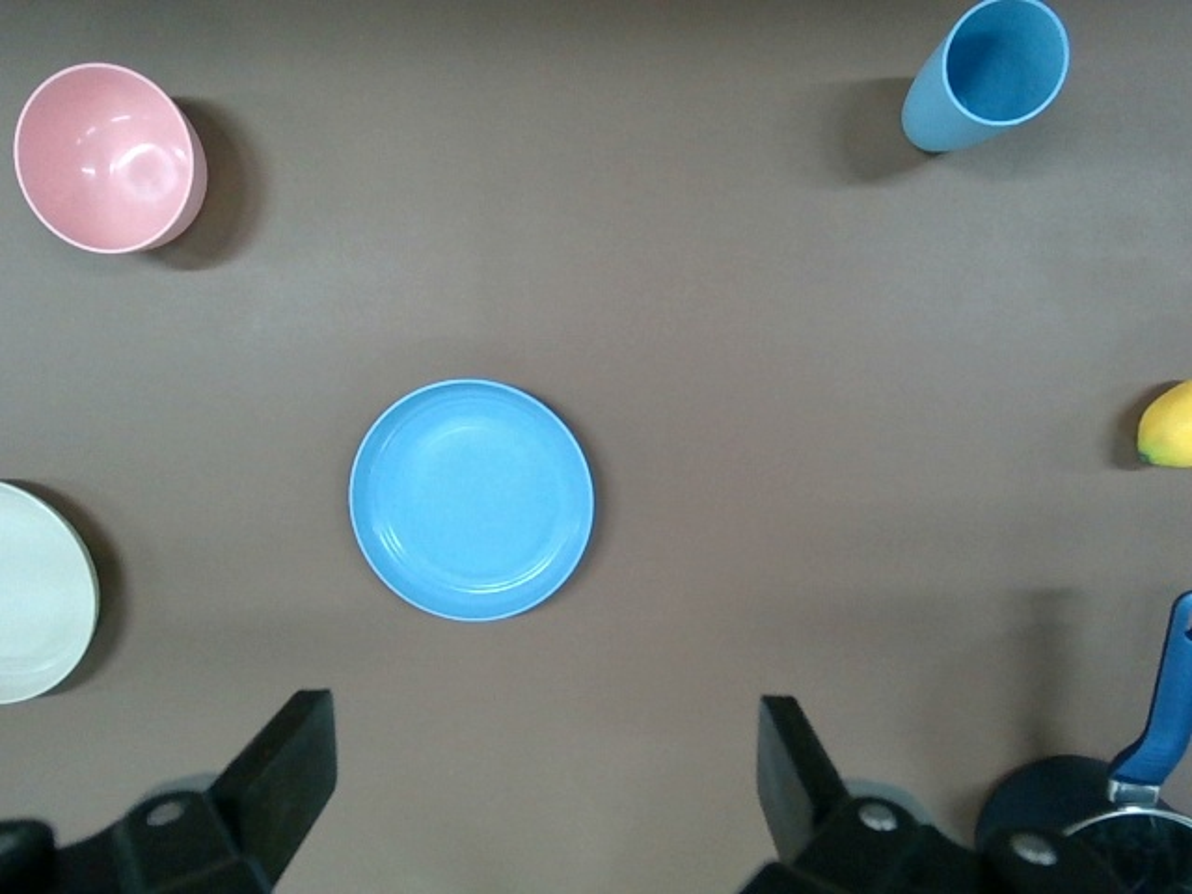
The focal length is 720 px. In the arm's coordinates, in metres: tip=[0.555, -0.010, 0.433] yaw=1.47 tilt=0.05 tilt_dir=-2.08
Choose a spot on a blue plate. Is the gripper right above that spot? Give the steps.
Blue plate: pixel (470, 492)
Going straight down, the gripper lands at: (609, 472)
Gap right in the picture ≈ -0.116 m
Gap up in the picture ≈ -0.016 m
Picture right, in the arm's axes = (cos(yaw), sin(yaw)) = (cos(1.47), sin(1.47)) = (0.101, 0.995)
Picture up, in the arm's axes = (-sin(yaw), cos(yaw)) = (-0.995, 0.101)
Move = gap right × picture right + gap up × picture up = -0.116 × (0.101, 0.995) + (-0.016) × (-0.995, 0.101) = (0.004, -0.117) m
New position = tip + move = (0.555, -0.010) + (0.004, -0.117) = (0.559, -0.127) m
Distance to move = √(0.004² + (-0.117)²) = 0.117 m
Lined up (within 0.02 m)? 0.117 ≥ 0.02, so no
